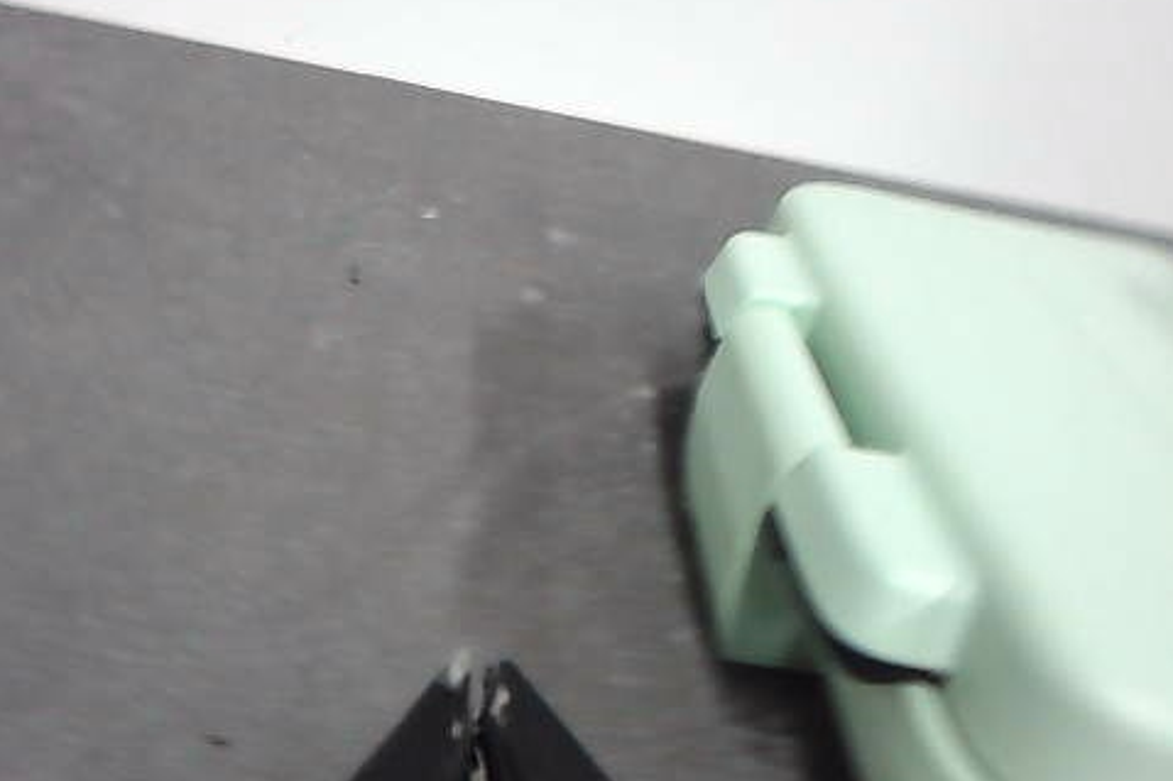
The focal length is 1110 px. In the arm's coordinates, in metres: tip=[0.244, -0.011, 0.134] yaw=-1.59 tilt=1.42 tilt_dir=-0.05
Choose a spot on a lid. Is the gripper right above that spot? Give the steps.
Lid: pixel (1012, 517)
Where the gripper would land: below the picture
Gap right in the picture: about 0.119 m
Gap up in the picture: about 0.104 m
Picture right, in the arm's axes = (cos(yaw), sin(yaw)) = (cos(-1.59), sin(-1.59)) = (-0.019, -1.000)
Picture up, in the arm's axes = (-sin(yaw), cos(yaw)) = (1.000, -0.019)
Move = gap right * picture right + gap up * picture up = 0.119 * (-0.019, -1.000) + 0.104 * (1.000, -0.019) = (0.102, -0.121) m
Target = tip + move = (0.244, -0.011) + (0.102, -0.121) = (0.346, -0.132) m
Distance to move = sqrt(0.102^2 + (-0.121)^2) = 0.158 m
Lined up (within 0.02 m)? 0.158 >= 0.02, so no
